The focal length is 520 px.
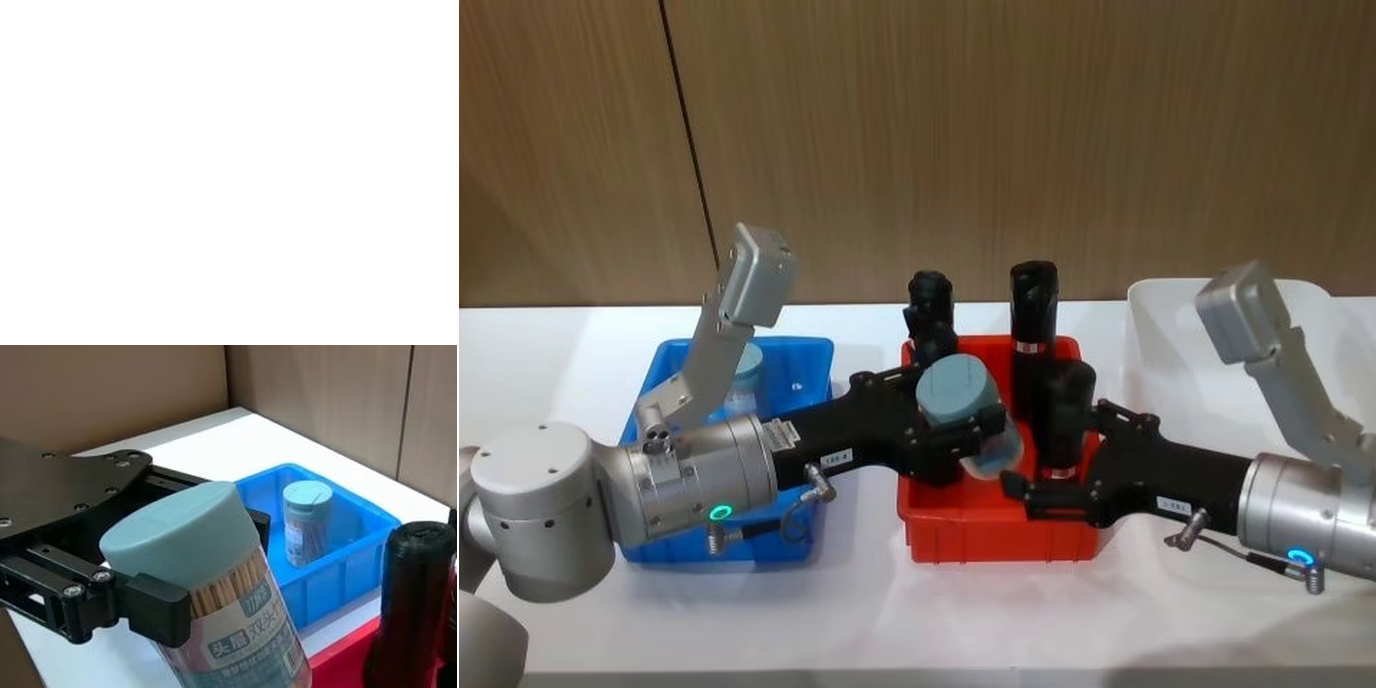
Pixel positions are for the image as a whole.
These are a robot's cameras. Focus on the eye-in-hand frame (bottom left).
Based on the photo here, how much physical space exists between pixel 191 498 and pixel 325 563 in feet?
0.92

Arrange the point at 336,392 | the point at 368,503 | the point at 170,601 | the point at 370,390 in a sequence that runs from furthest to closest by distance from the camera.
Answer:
the point at 336,392 > the point at 370,390 > the point at 368,503 > the point at 170,601

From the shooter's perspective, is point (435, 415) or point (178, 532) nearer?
point (178, 532)

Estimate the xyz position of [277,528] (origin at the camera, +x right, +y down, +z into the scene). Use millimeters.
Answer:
(58, 14, 608)

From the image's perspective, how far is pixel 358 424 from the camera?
0.72m

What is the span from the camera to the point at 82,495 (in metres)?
0.19

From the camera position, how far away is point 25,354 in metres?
0.75

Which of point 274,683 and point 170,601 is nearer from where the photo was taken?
point 170,601

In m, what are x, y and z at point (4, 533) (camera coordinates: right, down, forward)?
(-0.070, 0.006, 0.167)

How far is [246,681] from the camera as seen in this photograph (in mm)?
166

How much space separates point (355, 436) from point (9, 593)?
2.070 ft

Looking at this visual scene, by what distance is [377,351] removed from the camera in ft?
2.12

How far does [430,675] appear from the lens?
337 millimetres

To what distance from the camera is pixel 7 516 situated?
0.18 metres

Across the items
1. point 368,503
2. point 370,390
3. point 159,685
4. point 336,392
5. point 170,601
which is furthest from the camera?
point 336,392

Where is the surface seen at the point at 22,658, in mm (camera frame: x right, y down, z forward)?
(-361, 251, 910)

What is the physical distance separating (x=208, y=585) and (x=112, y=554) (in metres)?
0.03

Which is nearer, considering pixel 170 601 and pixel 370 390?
pixel 170 601

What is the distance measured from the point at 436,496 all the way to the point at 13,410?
59.8cm

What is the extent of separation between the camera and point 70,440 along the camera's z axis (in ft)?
2.73

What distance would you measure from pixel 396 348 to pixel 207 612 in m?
0.56

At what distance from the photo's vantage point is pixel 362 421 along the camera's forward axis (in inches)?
27.93

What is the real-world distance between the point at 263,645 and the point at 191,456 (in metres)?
0.65
